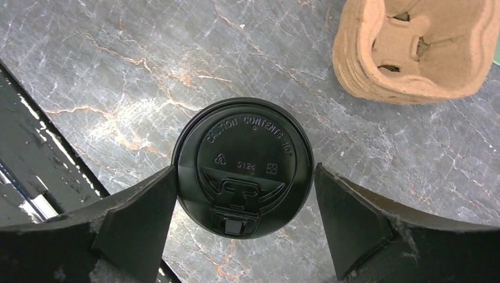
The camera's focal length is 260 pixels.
Distance from the claw tips to the black lid is estimated at 6 millimeters.
